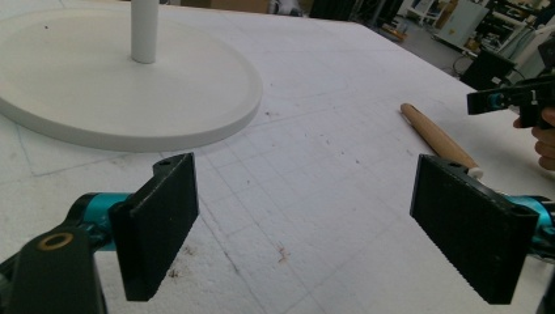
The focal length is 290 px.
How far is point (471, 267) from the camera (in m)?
0.074
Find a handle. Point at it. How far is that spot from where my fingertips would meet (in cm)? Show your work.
Where the fingertips would meet: pixel (301, 175), depth: about 11.4 cm
Handle: pixel (435, 138), depth: about 29.7 cm
Ahead = object depth - fingertip depth = 29.7 - 11.4 = 18.3 cm
Right of the fingertips: about 15.6 cm
Down from the fingertips: about -2.7 cm
Total distance = sqrt(ahead^2 + right^2 + down^2) = sqrt(18.3^2 + 15.6^2 + (-2.7)^2) = 24.2 cm
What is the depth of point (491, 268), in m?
0.068
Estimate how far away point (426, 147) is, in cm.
30.7
